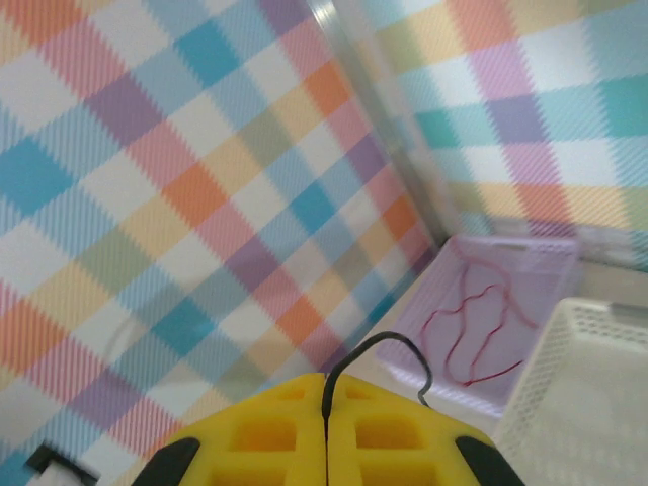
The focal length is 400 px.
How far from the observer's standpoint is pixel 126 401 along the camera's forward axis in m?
0.70

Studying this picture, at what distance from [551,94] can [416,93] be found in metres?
0.26

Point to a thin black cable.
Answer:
(388, 335)

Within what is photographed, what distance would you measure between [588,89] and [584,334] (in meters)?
0.36

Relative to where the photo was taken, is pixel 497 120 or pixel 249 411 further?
pixel 497 120

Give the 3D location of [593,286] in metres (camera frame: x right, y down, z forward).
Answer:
(0.482, 0.073, 0.692)

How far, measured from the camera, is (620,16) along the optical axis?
0.47 metres

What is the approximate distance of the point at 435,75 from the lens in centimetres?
71.0

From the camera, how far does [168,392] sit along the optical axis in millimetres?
742

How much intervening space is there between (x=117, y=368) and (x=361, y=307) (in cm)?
53.0

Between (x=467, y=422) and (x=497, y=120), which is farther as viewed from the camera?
(x=497, y=120)

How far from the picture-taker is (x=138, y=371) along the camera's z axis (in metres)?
0.71

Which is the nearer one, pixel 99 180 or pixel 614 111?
pixel 614 111

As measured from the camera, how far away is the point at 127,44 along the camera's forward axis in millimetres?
624

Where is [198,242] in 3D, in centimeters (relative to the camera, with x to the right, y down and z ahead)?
(-22.1, -0.4, 73.0)

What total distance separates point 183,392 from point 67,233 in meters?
0.36

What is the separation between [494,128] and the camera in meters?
0.70

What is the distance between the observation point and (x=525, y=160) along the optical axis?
0.70m
